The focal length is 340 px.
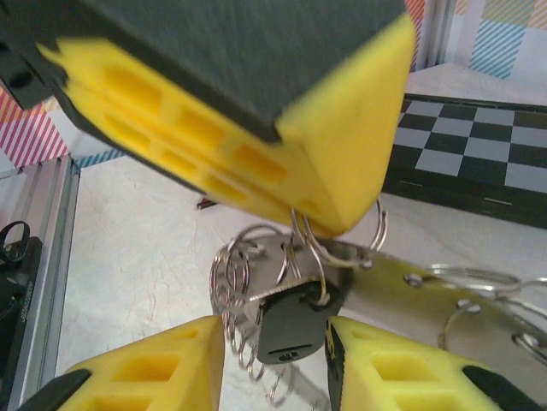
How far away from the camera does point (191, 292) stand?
12.24 inches

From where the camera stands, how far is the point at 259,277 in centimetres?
9.4

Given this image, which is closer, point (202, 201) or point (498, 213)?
point (498, 213)

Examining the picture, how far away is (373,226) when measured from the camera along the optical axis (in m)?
0.345

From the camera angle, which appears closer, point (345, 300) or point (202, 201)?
point (345, 300)

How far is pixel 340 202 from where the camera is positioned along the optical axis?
0.062 metres

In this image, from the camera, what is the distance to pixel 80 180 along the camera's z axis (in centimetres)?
49.4

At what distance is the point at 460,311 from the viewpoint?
8.2 cm

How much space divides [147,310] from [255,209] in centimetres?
26.4

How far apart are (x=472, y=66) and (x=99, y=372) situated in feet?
2.518

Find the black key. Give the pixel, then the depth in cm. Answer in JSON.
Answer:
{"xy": [291, 329], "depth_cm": 9.9}

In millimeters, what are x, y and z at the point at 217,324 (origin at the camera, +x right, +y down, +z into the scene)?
(-13, 30, 85)

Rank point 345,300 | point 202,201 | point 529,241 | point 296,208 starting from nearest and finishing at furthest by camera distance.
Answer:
point 296,208
point 345,300
point 529,241
point 202,201

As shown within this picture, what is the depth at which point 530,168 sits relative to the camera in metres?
0.321

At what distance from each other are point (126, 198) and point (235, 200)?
406mm

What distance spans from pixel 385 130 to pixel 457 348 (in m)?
0.062

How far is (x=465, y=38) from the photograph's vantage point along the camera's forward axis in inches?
24.79

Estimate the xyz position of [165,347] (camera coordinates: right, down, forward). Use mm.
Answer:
(-23, 30, 72)
